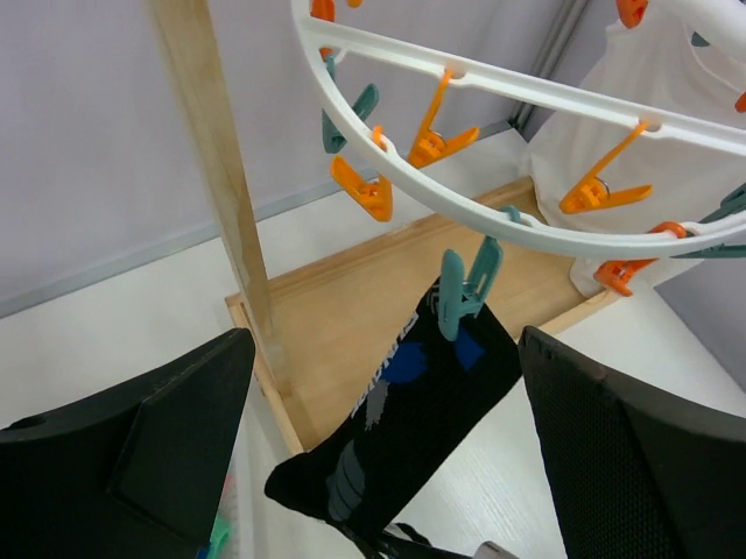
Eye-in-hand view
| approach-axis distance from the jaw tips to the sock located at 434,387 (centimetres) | 3.9 |
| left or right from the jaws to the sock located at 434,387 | right |
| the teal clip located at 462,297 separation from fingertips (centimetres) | 10.1 |
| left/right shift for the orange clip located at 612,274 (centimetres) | 12.1 right |
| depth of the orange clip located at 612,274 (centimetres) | 23.8 |
